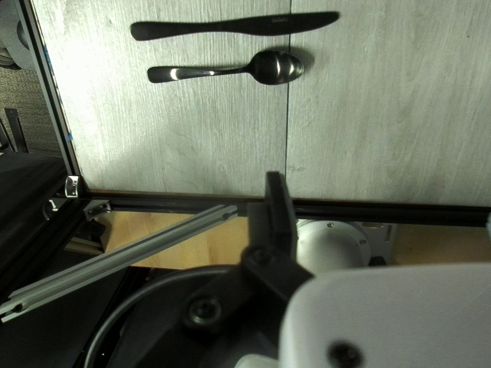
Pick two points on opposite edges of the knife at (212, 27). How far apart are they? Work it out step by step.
True size ≈ 23.6 cm
Edge pixels: (131, 32), (333, 22)
Size in the image = sqrt((333 - 131)^2 + (32 - 22)^2) = 202 px
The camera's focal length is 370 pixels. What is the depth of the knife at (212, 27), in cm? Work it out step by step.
Depth = focal length * true size / size in the image = 370 * 23.6 / 202 = 43.2 cm
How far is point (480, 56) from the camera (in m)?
0.404
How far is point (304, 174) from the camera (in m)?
0.509
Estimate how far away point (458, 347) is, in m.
0.066
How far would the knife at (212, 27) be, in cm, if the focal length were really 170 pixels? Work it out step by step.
Depth = focal length * true size / size in the image = 170 * 23.6 / 202 = 19.9 cm
